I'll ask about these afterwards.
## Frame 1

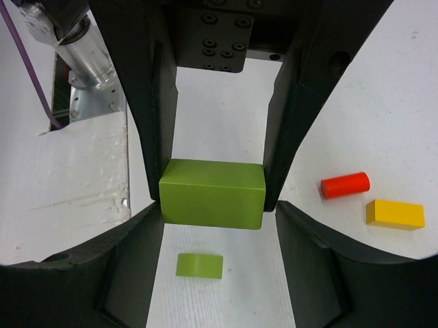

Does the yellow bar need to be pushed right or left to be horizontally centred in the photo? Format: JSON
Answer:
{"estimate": "left"}
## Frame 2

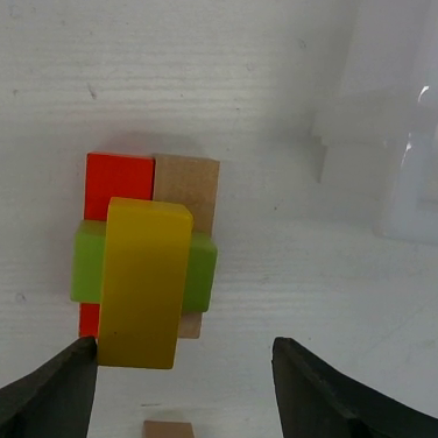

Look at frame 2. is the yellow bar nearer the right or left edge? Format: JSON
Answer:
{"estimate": "left"}
